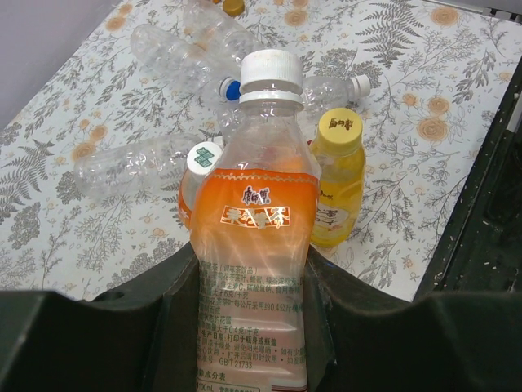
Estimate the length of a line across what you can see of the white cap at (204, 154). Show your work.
Real size ≈ 2.8 cm
Edges: (191, 172), (214, 143)
Apparent size = √((214 − 191)² + (172 − 143)²) = 37 px
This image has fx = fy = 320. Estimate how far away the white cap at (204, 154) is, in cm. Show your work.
Distance from the camera = focal length × real size / apparent size = 320 × 2.8 / 37 = 24.2 cm
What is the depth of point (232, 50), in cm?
53.8
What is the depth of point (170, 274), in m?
0.09
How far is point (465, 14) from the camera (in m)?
0.50
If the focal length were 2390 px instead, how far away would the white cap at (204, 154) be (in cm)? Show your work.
Distance from the camera = focal length × real size / apparent size = 2390 × 2.8 / 37 = 180.9 cm
